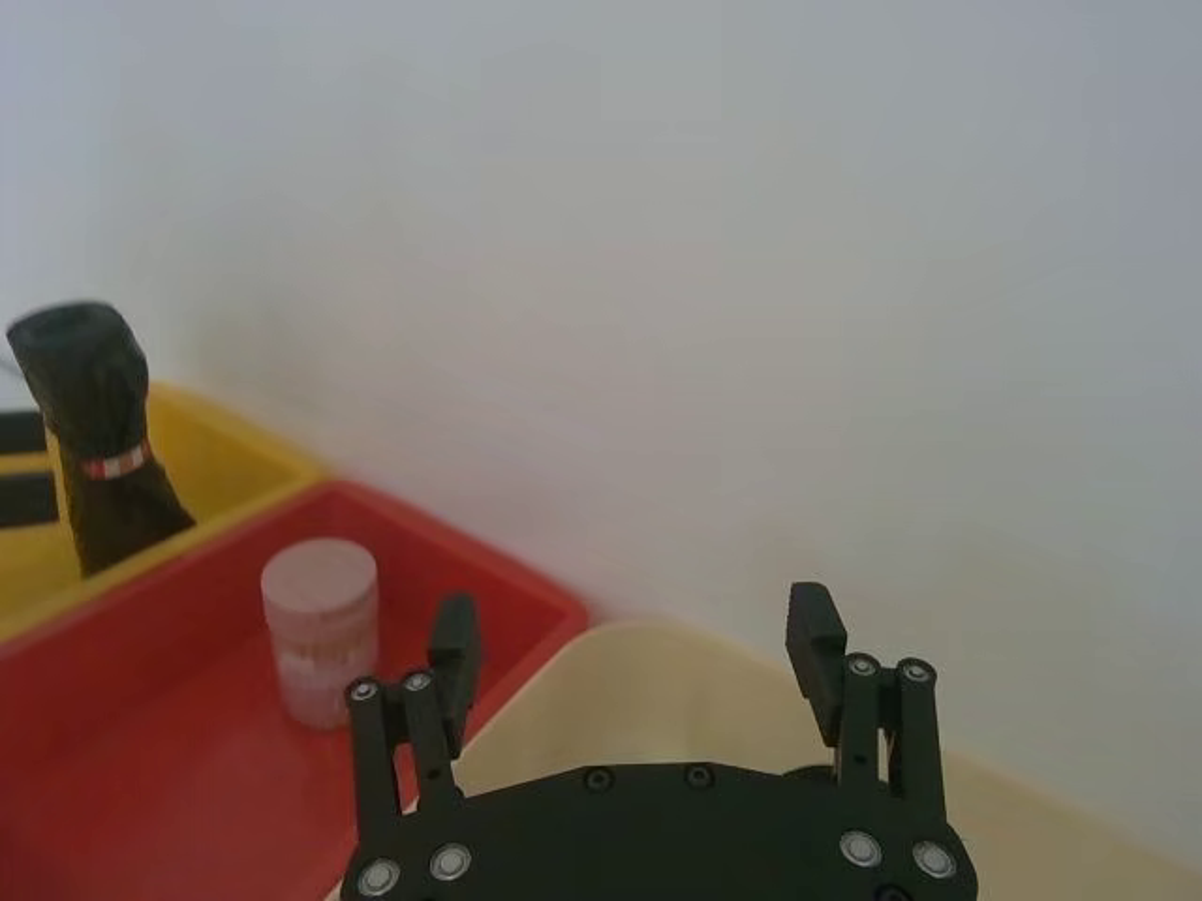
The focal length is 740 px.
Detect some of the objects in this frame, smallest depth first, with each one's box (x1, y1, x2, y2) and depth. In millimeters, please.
pink lidded jar: [261, 539, 378, 728], 320 mm
red plastic bin: [0, 482, 586, 901], 332 mm
black wrapped bottle: [8, 300, 193, 576], 332 mm
yellow plastic bin: [455, 623, 1202, 901], 348 mm
yellow plastic bin: [0, 383, 323, 644], 454 mm

